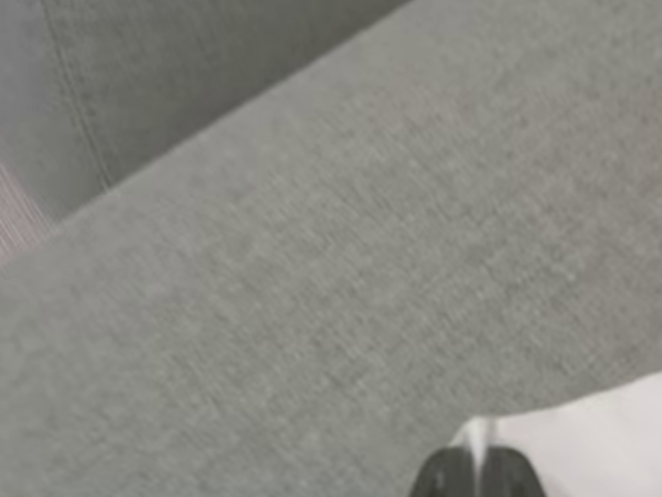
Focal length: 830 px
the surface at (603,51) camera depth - 6.2 inches
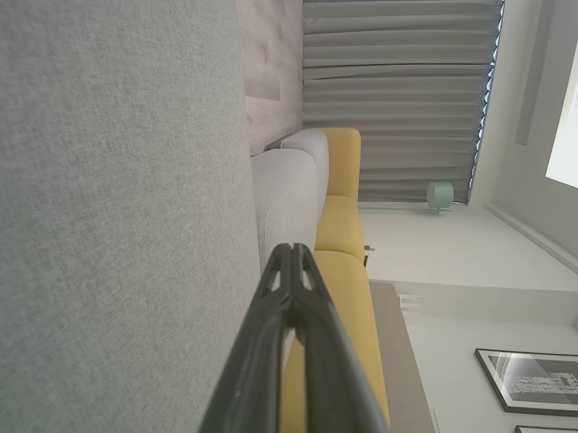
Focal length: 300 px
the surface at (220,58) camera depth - 10.8 inches
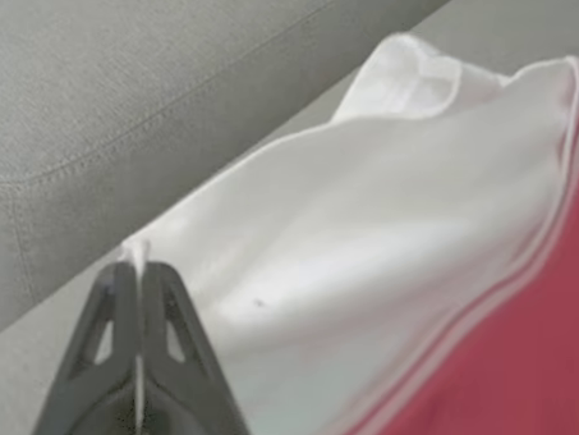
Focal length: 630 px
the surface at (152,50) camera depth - 17.9 inches
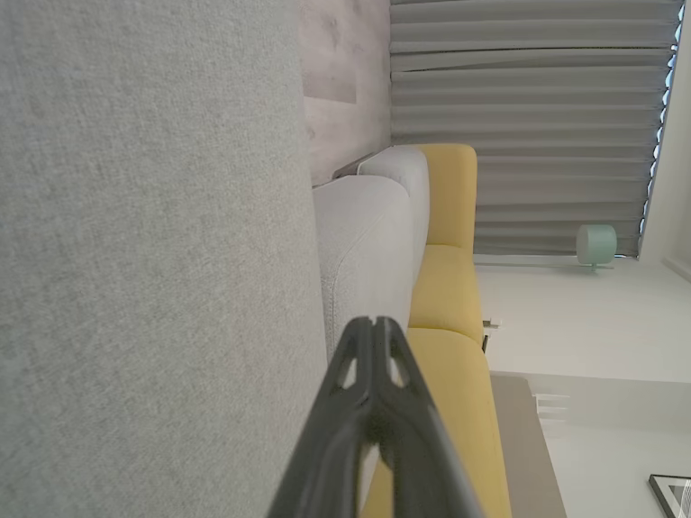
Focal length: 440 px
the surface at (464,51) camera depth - 129.0 inches
